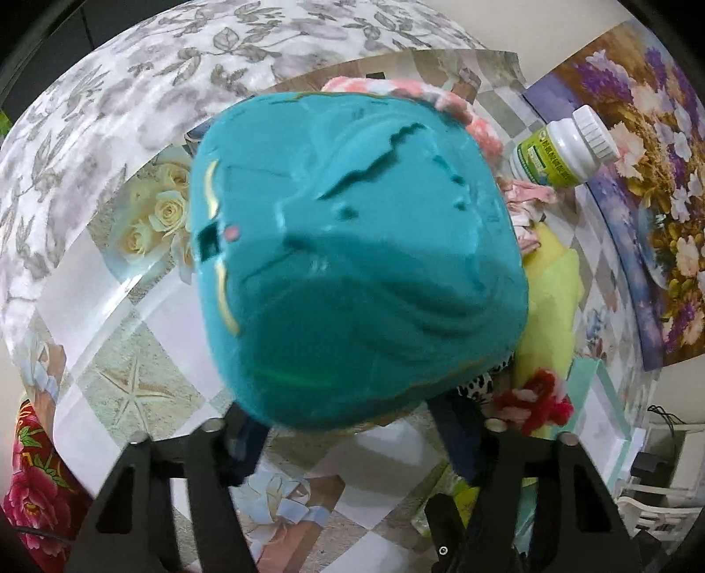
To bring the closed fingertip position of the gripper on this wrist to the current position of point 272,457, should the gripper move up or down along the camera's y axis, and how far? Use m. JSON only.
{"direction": "down", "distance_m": 0.043}

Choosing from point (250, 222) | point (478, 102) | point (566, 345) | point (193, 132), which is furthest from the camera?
point (478, 102)

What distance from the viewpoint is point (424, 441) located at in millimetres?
141

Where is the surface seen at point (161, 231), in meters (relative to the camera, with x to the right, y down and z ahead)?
(-0.097, -0.037, 0.110)

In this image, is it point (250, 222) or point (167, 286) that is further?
point (167, 286)

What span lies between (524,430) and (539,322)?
5.9 cm

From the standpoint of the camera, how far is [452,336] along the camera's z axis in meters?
0.052

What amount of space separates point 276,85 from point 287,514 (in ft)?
0.804

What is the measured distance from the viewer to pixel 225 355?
4.3cm

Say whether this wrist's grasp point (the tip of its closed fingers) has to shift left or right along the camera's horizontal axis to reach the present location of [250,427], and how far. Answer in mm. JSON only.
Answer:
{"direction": "left", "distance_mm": 33}

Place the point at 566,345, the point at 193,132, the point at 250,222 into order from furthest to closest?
1. the point at 566,345
2. the point at 193,132
3. the point at 250,222

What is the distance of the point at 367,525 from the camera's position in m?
0.123

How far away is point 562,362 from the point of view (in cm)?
13.3

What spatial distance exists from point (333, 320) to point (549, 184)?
233 millimetres

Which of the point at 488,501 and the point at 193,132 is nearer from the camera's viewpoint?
the point at 488,501

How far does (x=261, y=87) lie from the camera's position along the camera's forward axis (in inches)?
5.42

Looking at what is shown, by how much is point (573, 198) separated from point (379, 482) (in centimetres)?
36.1

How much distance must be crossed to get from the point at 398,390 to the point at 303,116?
2.40 inches

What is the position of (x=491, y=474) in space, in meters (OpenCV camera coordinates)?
(0.037, 0.045, 0.054)

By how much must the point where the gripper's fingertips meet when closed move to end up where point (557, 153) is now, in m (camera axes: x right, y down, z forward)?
(0.161, -0.151, 0.011)

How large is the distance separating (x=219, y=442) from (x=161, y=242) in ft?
0.333

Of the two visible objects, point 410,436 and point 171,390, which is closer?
point 171,390

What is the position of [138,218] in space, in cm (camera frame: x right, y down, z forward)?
(-11.1, -4.4, 10.4)

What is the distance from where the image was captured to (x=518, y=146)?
18.2 centimetres

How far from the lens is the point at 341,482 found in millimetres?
124

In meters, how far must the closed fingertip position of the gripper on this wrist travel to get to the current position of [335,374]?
0.087

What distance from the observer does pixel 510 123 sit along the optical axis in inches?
8.31
